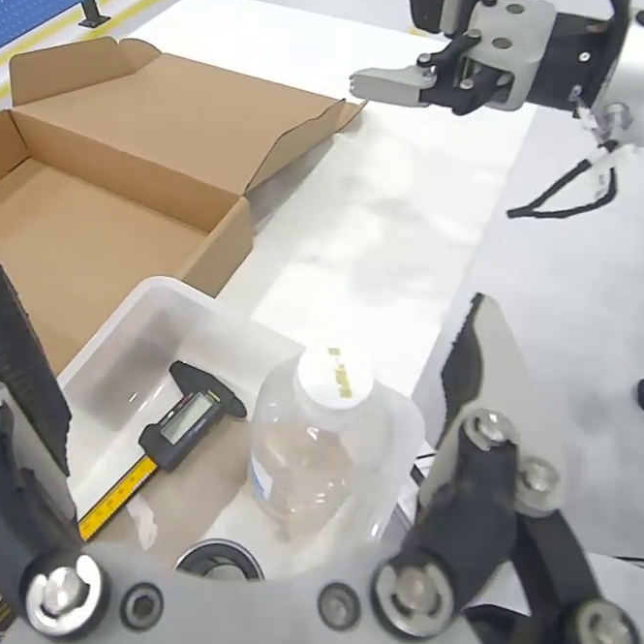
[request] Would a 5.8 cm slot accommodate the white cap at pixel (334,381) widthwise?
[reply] Yes
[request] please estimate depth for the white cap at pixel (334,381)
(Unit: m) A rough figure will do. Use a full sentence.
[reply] The distance between the lens and the white cap at pixel (334,381) is 0.17 m.
